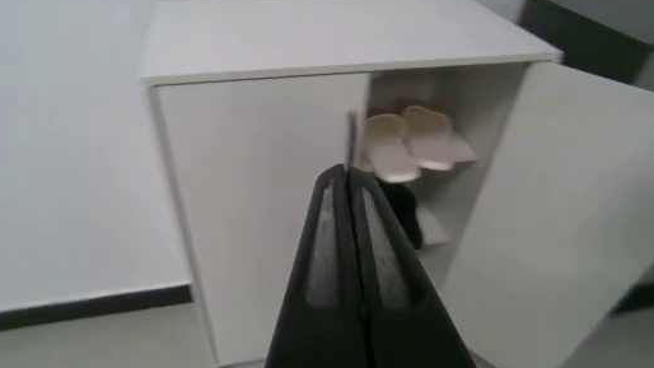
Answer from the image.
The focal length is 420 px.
Q1. How far is the surface at (171,112) from where the picture was taken, in inches? Roughly is fine.
A1. 18 inches

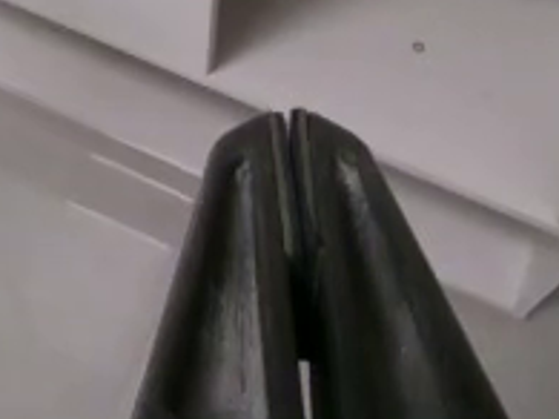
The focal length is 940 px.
Q2. How far is the surface at (285,76) from where the picture was taken, in inches? Roughly is fine.
A2. 27 inches

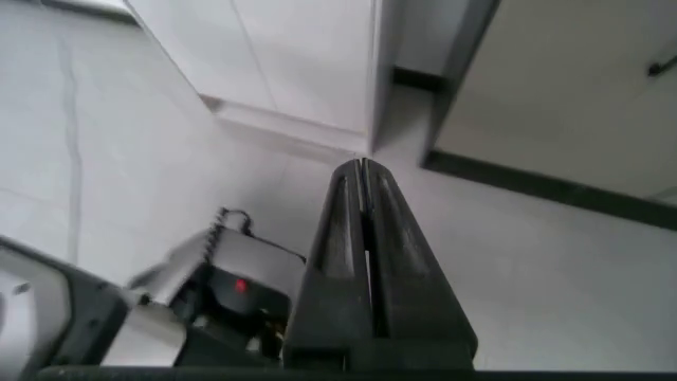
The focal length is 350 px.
Q3. How far is the surface at (30,240) from where the picture was taken, in inches? Roughly is fine.
A3. 47 inches

